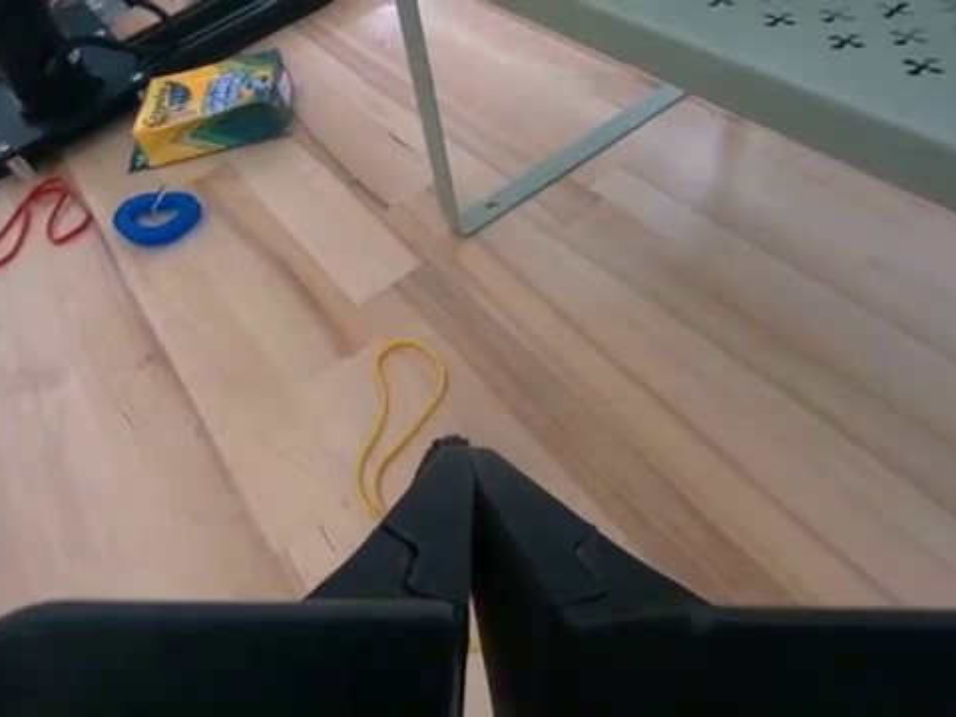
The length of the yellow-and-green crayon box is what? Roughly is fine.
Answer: Around 0.11 metres, longest side.
